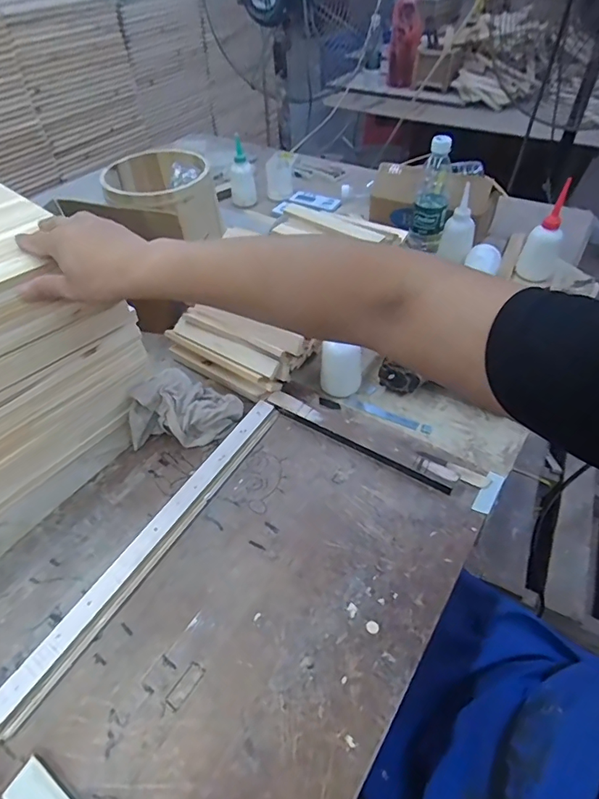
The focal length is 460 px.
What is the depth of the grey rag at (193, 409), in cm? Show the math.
Edge pixels: (129, 410), (243, 410)
Physical size ≈ 16.3 cm
Size in the image = 243 - 129 = 114 px
Depth = focal length * physical size / size in the image = 460 * 16.3 / 114 = 65.8 cm
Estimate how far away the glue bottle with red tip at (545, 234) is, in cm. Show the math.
Edge pixels: (569, 177), (533, 283)
Physical size ≈ 20.2 cm
Size in the image = sqrt((569 - 533)^2 + (283 - 177)^2) = 112 px
Depth = focal length * physical size / size in the image = 460 * 20.2 / 112 = 83.0 cm
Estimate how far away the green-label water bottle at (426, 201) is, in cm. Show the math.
Edge pixels: (445, 134), (421, 251)
Physical size ≈ 22.4 cm
Size in the image = sqrt((445 - 421)^2 + (251 - 134)^2) = 119 px
Depth = focal length * physical size / size in the image = 460 * 22.4 / 119 = 86.6 cm
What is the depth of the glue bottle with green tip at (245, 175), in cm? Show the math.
Edge pixels: (237, 134), (245, 208)
Physical size ≈ 18.0 cm
Size in the image = sqrt((245 - 237)^2 + (208 - 134)^2) = 74 px
Depth = focal length * physical size / size in the image = 460 * 18.0 / 74 = 111.9 cm
